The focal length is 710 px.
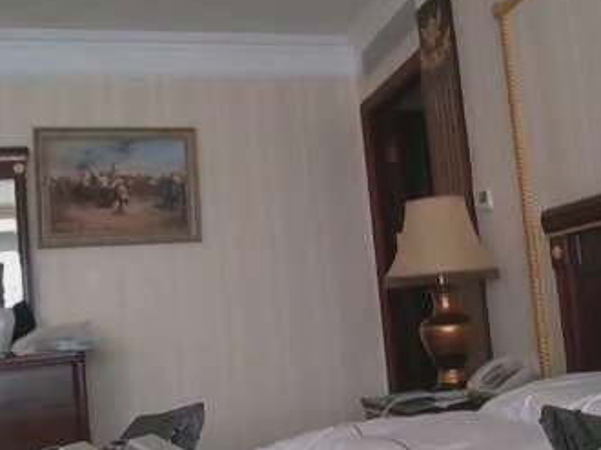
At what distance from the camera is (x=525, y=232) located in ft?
8.329

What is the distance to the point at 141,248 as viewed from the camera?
3.742 metres

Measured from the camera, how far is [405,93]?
3695 mm

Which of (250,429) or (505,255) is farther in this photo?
(250,429)

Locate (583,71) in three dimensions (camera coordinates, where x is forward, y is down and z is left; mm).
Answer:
(2202, -479, -888)

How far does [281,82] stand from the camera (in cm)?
408.2

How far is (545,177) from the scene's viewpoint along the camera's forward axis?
2.423m

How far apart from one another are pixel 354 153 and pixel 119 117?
1.303m

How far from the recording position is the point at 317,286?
3942mm

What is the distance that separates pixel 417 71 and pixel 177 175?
53.89 inches

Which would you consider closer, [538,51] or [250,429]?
[538,51]

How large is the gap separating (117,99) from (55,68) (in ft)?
1.118

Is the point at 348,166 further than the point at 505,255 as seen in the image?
Yes

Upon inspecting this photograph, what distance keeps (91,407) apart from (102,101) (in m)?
1.574

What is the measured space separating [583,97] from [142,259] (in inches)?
92.95

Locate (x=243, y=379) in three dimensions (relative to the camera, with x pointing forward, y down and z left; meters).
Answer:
(3.763, 0.822, 0.299)

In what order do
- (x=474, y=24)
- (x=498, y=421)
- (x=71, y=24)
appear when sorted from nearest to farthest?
(x=498, y=421)
(x=474, y=24)
(x=71, y=24)

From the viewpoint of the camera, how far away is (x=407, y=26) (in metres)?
3.488

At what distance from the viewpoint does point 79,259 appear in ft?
11.996

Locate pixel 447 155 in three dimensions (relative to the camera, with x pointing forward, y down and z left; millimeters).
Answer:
(3099, -300, -642)

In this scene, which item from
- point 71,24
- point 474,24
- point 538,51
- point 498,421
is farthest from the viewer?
point 71,24

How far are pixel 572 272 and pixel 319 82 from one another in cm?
228.7

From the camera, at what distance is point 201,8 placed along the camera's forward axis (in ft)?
12.016
